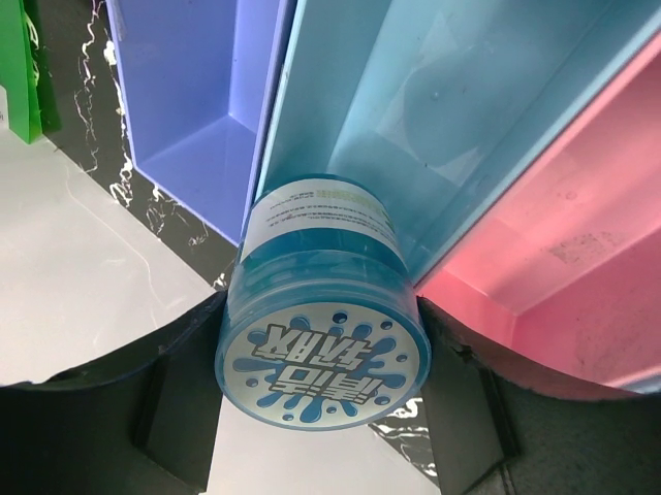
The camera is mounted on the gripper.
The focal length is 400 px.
TCP to the purple bin near (200,61) along tool axis (meters): 0.113
forward distance from the fingertips along the tool axis to the pink bin near (554,275) (meters): 0.038
the purple bin near (200,61) left/right of gripper: left
